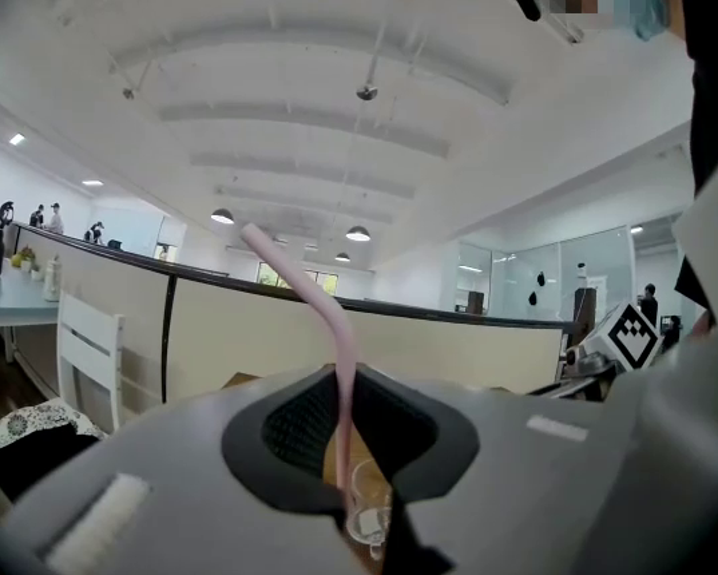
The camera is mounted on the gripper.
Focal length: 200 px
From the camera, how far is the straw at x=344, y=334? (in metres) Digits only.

0.10

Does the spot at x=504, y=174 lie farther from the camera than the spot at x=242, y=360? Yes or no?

yes

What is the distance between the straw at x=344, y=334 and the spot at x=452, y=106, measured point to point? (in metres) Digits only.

3.62

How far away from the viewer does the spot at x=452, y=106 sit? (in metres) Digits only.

2.14

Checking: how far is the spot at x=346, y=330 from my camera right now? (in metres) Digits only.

0.10

